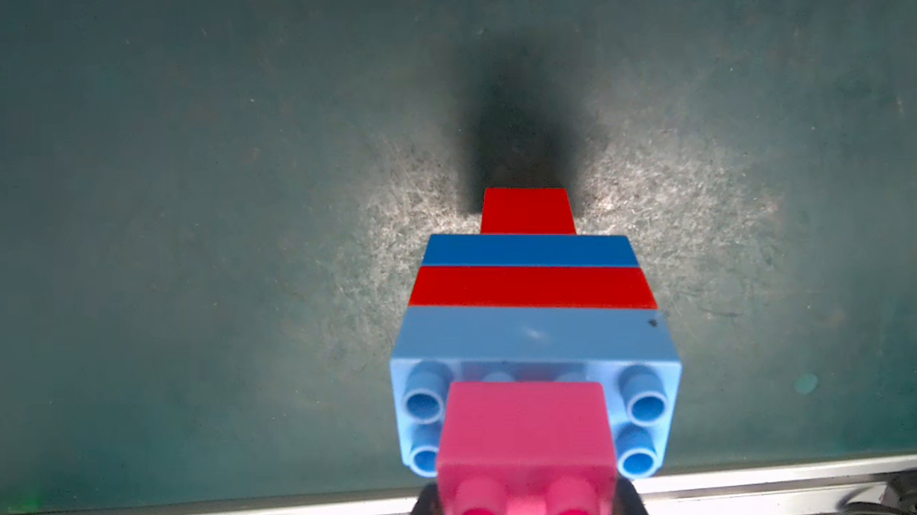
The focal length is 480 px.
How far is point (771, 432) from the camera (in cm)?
24.0
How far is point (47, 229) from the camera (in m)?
0.192
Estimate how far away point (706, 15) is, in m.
0.158
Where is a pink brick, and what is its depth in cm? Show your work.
Location: (524, 449)
Opposite edges: (438, 488), (614, 488)
Apparent span = 614 - 438 = 176 px
Real span ≈ 3.1 cm
Depth = focal length × real span / apparent span = 480 × 3.1 / 176 = 8.5 cm
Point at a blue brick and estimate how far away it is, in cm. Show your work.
Location: (454, 250)
Opposite edges: (426, 249), (633, 251)
Apparent span = √((633 - 426)² + (251 - 249)²) = 207 px
Real span ≈ 5.7 cm
Depth = focal length × real span / apparent span = 480 × 5.7 / 207 = 13.2 cm
